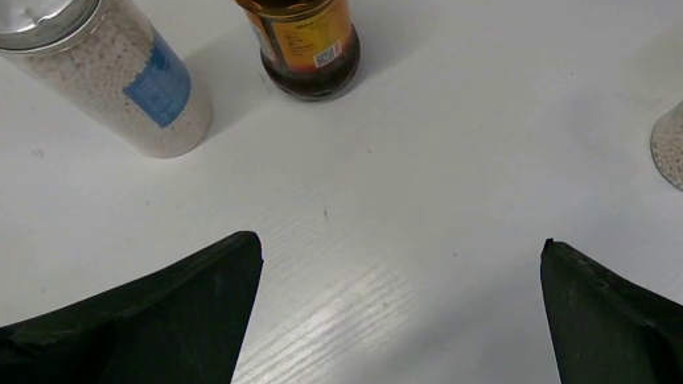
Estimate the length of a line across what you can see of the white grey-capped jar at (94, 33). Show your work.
True size ≈ 5.4 cm
Edges: (40, 78), (133, 2)
Size in pixels = √((133 − 40)² + (78 − 2)²) = 120 px
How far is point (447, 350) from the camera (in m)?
0.317
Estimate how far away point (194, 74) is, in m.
0.358
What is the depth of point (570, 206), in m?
0.345
